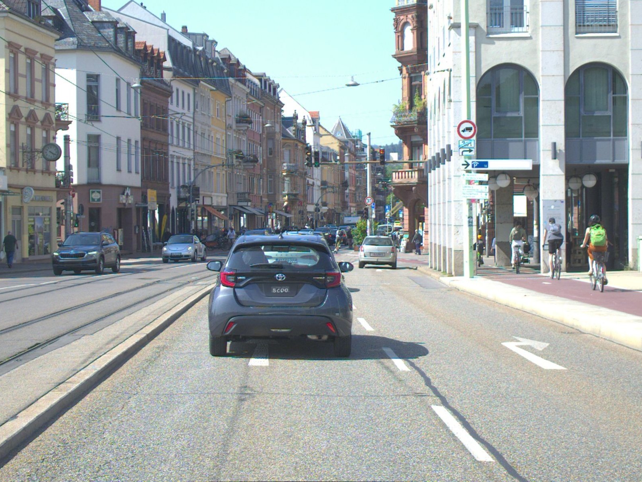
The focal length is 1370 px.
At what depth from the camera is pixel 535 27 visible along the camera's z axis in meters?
44.6

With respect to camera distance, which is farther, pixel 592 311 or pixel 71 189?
pixel 71 189

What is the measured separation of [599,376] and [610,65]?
31025mm

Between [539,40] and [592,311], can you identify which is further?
[539,40]

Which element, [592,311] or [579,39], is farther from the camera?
[579,39]

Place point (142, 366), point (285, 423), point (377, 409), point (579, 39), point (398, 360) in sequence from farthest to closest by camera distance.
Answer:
1. point (579, 39)
2. point (398, 360)
3. point (142, 366)
4. point (377, 409)
5. point (285, 423)

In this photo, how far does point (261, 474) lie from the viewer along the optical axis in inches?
343

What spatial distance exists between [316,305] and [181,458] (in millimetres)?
6873

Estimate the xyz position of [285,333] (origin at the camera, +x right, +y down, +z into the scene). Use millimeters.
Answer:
(-411, 1074, 15986)

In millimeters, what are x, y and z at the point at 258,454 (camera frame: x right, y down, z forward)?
(-434, 1473, 9548)

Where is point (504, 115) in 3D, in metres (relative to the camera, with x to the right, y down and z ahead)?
(5.93, -4.03, 44.60)

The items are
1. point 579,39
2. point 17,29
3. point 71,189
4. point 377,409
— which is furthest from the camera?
point 71,189

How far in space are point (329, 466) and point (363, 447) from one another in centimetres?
86

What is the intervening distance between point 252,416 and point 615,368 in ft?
20.0

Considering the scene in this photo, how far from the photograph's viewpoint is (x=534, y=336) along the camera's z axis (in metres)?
20.4

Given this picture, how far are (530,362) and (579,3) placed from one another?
2988 centimetres

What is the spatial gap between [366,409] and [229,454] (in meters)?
2.70

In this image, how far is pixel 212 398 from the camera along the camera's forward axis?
12524 mm

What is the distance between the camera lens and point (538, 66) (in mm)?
44367

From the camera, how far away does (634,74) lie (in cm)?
4447

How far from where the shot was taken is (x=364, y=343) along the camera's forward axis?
18.7 meters

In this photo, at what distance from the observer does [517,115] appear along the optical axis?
44.7 metres

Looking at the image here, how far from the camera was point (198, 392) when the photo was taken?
13074 millimetres
